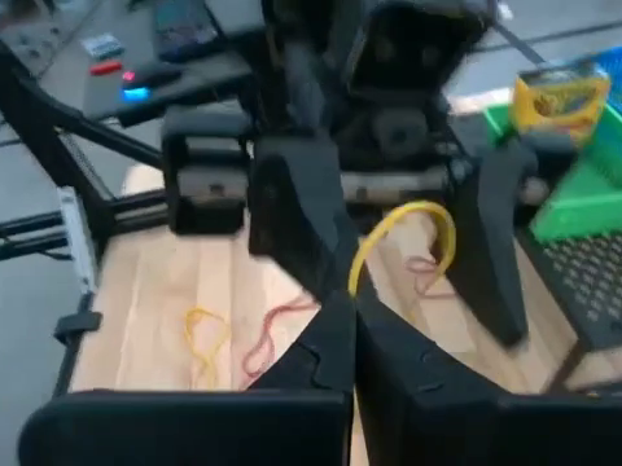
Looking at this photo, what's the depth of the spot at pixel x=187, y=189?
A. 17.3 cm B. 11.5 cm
A
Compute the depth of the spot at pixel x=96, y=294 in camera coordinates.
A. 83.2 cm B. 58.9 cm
B
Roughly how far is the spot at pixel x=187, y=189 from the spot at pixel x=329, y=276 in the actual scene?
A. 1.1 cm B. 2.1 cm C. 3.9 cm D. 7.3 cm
D
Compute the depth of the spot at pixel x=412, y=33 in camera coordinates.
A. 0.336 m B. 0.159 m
B
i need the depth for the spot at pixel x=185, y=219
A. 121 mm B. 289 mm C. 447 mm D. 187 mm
D
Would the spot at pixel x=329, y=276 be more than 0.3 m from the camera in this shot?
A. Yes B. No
B
